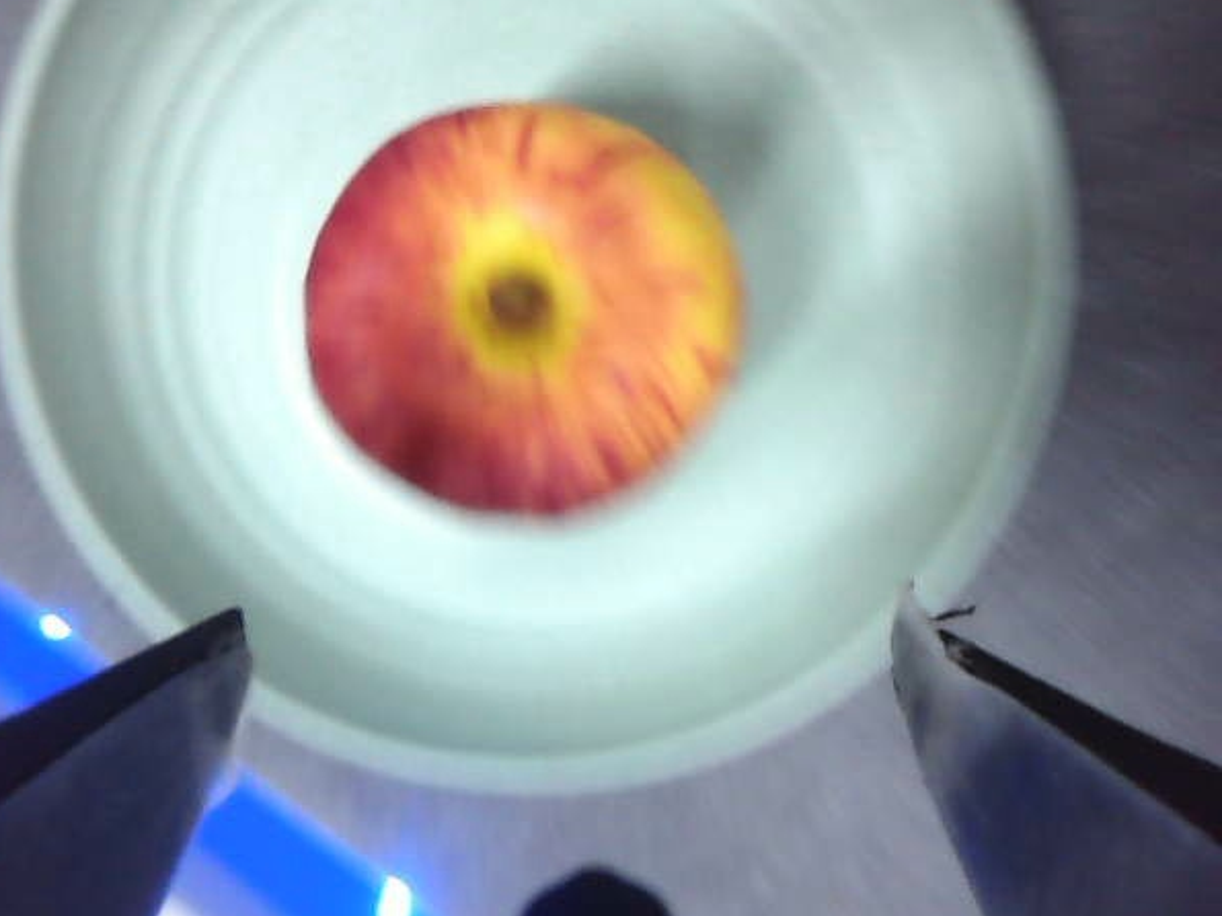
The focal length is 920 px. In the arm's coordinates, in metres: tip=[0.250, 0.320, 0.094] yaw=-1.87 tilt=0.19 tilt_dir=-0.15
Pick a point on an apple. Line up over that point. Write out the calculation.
Apple: pixel (526, 286)
Spot straight below the gripper: (588, 510)
Offset right in the image ~ -0.009 m
Offset up in the image ~ 0.050 m
Image right, in the arm's axes = (cos(yaw), sin(yaw)) = (cos(-1.87), sin(-1.87)) = (-0.295, -0.956)
Image up, in the arm's axes = (-sin(yaw), cos(yaw)) = (0.956, -0.295)
Move = offset right * image right + offset up * image up = -0.009 * (-0.295, -0.956) + 0.050 * (0.956, -0.295) = (0.050, -0.006) m
New position = tip + move = (0.250, 0.320) + (0.050, -0.006) = (0.300, 0.314) m
Distance to move = sqrt(0.050**2 + (-0.006)**2) = 0.050 m
Lined up already (within 0.02 m)? 0.050 >= 0.02, so no
